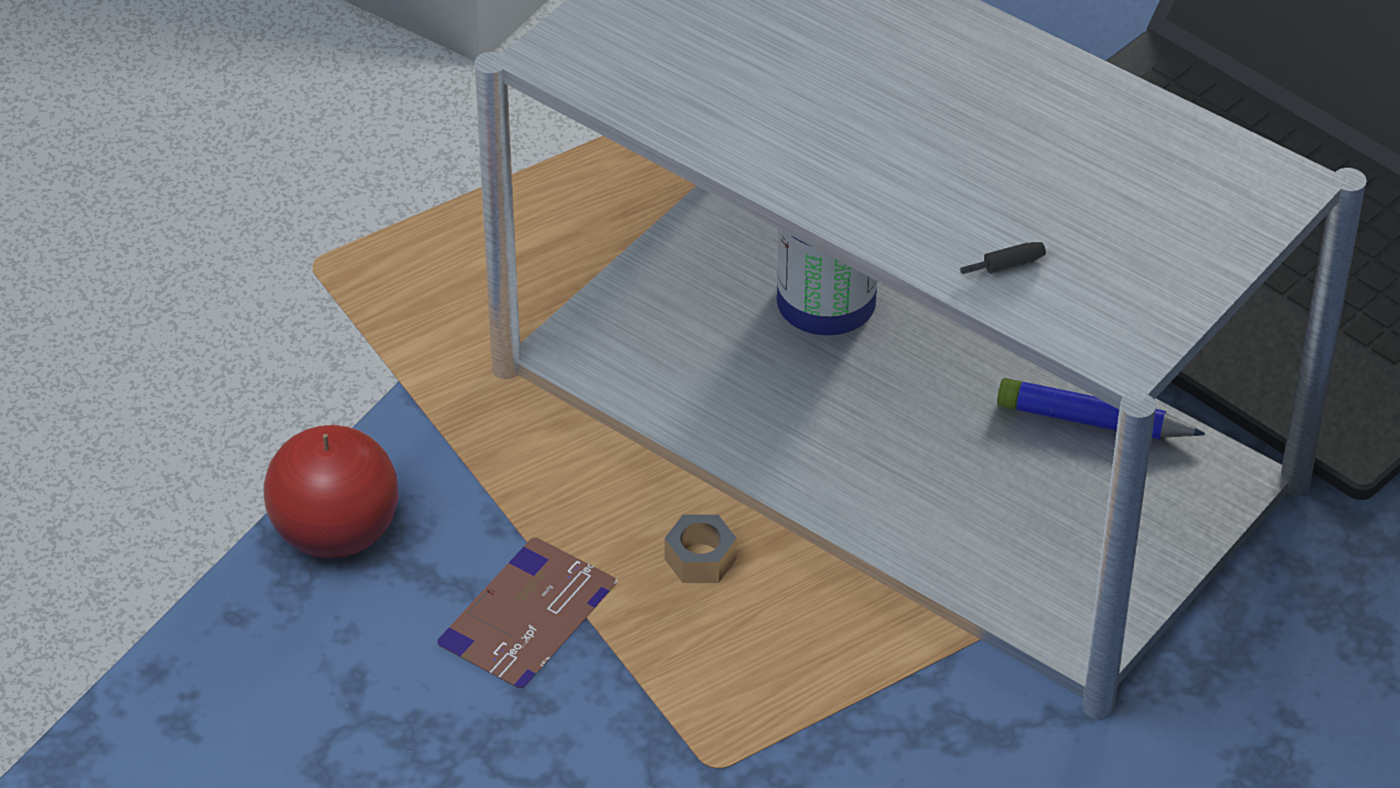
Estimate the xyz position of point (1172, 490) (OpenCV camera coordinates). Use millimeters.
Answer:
(246, 50, 1915)

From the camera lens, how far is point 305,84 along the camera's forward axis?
10.643 feet

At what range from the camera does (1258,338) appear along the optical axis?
1.988 m

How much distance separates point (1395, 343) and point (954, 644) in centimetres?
31.8

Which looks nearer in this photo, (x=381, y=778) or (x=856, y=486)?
(x=381, y=778)

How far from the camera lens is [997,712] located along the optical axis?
1827 millimetres

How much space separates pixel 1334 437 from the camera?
1.939 m

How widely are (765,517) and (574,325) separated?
16.6 cm

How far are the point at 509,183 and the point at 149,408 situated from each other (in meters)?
1.155

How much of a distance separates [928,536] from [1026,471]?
0.070 meters

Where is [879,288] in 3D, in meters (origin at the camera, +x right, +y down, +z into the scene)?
(0.098, -0.058, 2.016)

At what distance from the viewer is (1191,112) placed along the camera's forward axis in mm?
1803

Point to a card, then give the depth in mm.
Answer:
(527,612), 1868 mm

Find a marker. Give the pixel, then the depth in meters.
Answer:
(1080, 408), 1.936 meters

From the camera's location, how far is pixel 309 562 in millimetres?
1893

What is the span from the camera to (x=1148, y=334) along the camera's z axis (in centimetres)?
169.9

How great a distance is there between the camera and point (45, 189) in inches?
124.06

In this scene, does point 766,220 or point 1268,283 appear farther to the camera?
point 1268,283
